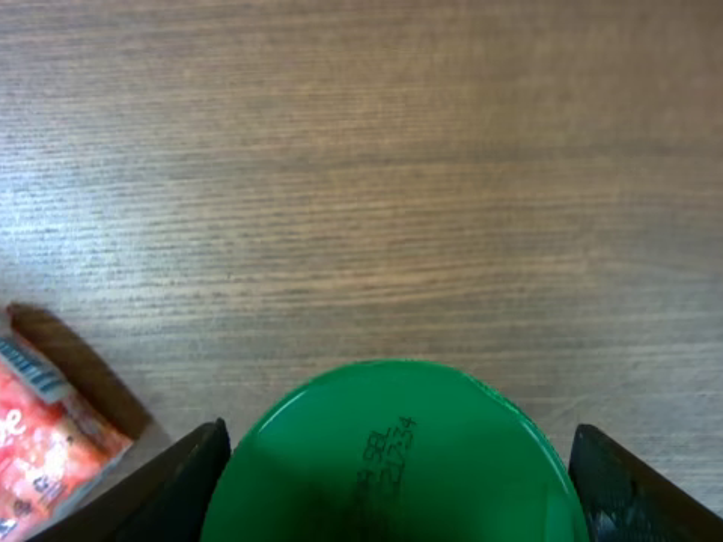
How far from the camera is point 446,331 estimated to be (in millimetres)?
181

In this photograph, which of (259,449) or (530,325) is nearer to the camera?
(259,449)

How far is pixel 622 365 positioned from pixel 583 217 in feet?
0.190

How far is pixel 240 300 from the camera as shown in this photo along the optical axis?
186 millimetres

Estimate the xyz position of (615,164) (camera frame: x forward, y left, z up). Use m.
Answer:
(0.180, -0.098, 0.041)

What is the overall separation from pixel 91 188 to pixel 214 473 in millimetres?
146

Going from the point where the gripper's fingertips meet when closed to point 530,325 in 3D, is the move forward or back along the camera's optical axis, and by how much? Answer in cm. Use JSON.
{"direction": "forward", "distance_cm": 8.5}

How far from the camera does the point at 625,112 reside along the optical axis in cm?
18.1

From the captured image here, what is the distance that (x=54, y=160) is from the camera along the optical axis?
0.193 meters

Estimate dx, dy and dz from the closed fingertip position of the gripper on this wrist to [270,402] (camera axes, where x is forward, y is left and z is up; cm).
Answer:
(9.0, 4.1, -1.4)

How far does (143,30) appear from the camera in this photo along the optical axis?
194 mm

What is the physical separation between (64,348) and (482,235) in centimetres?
16.2

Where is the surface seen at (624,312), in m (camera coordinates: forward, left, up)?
(0.177, -0.100, -0.016)

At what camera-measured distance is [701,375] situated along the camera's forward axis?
6.87 inches

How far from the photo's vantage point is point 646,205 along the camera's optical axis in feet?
0.586

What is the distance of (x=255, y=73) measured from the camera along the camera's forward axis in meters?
0.190

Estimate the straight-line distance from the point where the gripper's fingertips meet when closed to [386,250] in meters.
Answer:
0.099

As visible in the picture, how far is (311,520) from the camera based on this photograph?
73 millimetres

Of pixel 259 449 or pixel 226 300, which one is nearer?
pixel 259 449

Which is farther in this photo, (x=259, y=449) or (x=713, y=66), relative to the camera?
(x=713, y=66)

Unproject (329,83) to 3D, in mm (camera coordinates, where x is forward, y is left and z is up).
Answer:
(188, 12, 72)

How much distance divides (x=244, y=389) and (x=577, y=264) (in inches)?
5.25

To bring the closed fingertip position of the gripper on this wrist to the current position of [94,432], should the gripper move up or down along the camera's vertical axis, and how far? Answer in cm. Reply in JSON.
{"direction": "down", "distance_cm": 2.0}

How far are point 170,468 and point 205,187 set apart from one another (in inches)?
5.22

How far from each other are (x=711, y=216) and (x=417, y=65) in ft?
0.418
